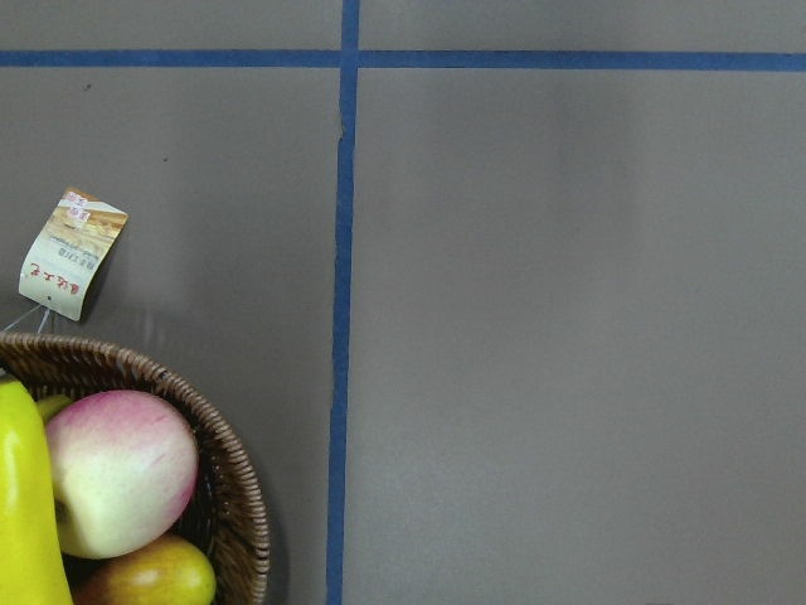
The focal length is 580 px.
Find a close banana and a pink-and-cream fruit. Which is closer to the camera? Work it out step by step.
Close banana: at (32, 570), depth ≈ 24.6 cm
Pink-and-cream fruit: at (124, 454), depth ≈ 28.0 cm
Comparison: 24.6 < 28.0
Closer: close banana
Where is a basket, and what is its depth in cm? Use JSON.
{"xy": [224, 517], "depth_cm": 34.3}
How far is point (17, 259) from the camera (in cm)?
36.0
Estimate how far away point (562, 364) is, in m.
0.34
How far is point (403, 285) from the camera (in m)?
0.35
